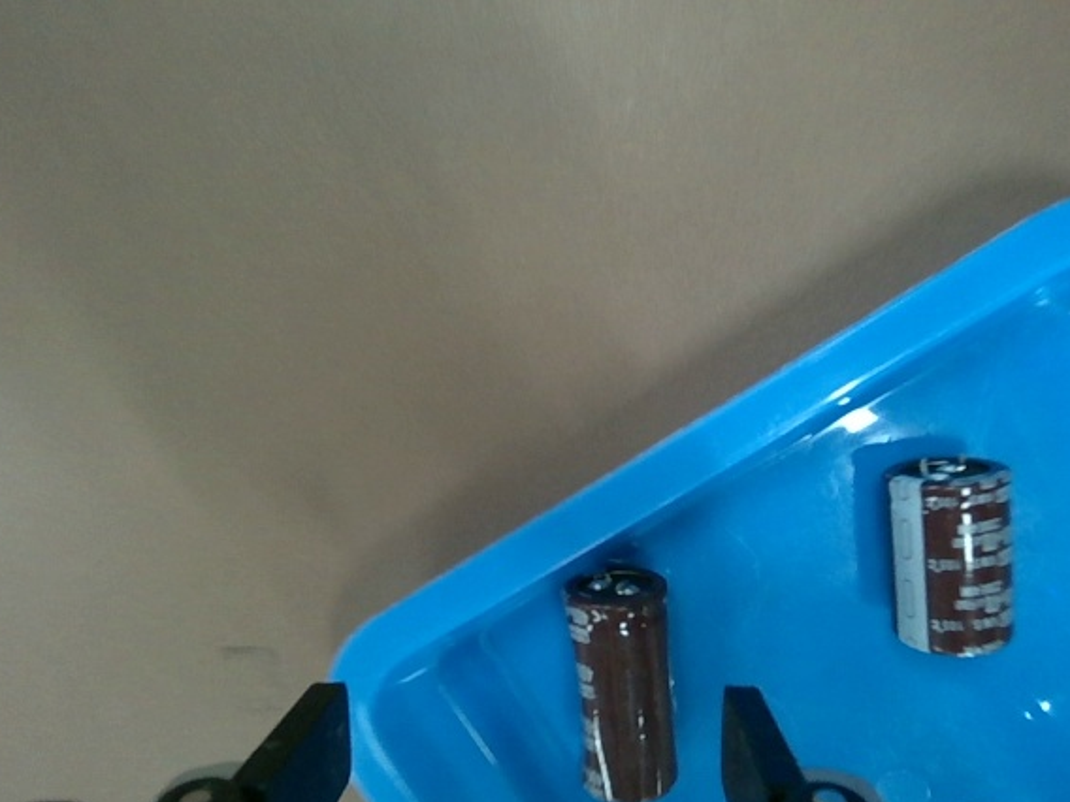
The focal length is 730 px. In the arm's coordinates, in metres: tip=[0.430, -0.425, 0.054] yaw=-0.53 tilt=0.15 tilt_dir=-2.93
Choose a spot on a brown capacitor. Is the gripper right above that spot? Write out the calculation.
Brown capacitor: pixel (622, 684)
Spot straight below the gripper: (569, 620)
Offset right in the image ≈ 0.018 m
Offset up in the image ≈ -0.006 m
Image right, in the arm's axes = (cos(yaw), sin(yaw)) = (cos(-0.53), sin(-0.53)) = (0.863, -0.506)
Image up, in the arm's axes = (-sin(yaw), cos(yaw)) = (0.506, 0.863)
Move = offset right × image right + offset up × image up = 0.018 × (0.863, -0.506) + (-0.006) × (0.506, 0.863) = (0.012, -0.014) m
Goal = tip + move = (0.430, -0.425) + (0.012, -0.014) = (0.442, -0.439) m
Length of the move = √(0.012² + (-0.014)²) = 0.018 m
Lined up (within 0.02 m)? 0.018 < 0.02, so yes
